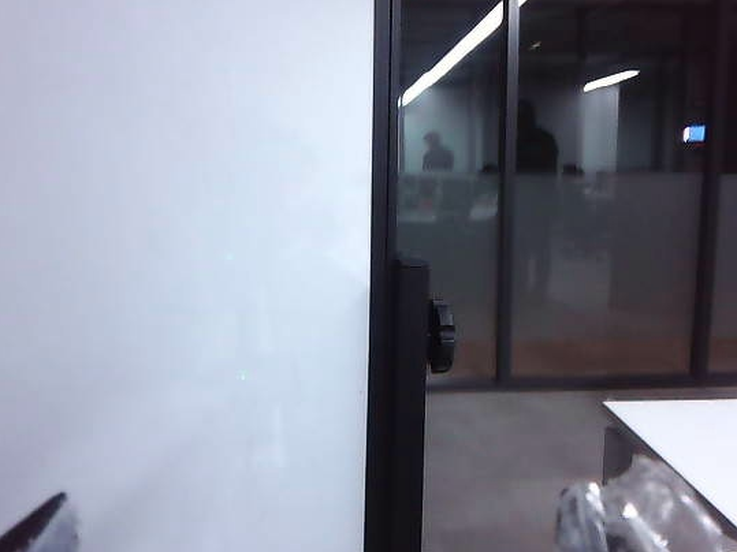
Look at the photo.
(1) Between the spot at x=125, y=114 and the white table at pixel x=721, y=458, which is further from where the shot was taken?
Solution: The white table at pixel x=721, y=458
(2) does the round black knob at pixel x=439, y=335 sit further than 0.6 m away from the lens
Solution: No
